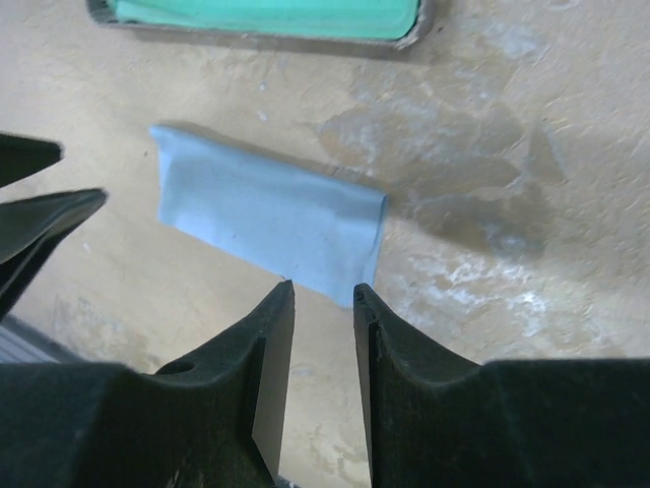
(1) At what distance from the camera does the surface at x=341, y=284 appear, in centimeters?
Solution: 20.3 cm
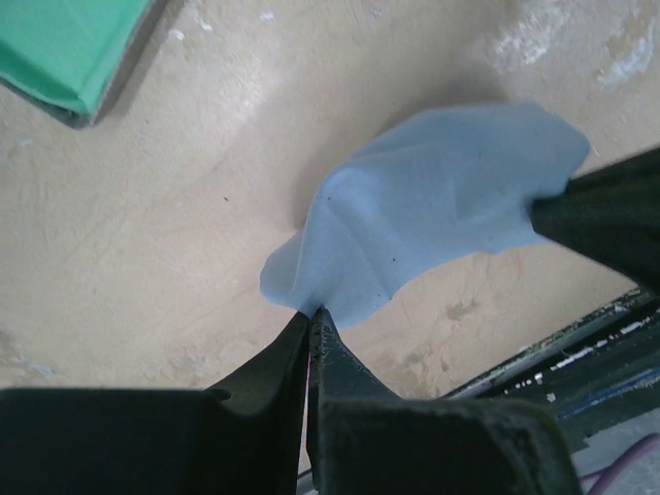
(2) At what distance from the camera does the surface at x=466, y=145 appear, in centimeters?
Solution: 12.7 cm
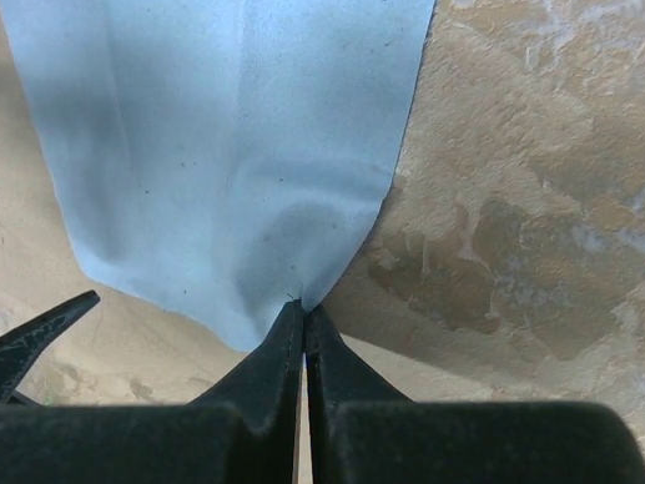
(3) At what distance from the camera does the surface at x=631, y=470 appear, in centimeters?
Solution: 3.1 cm
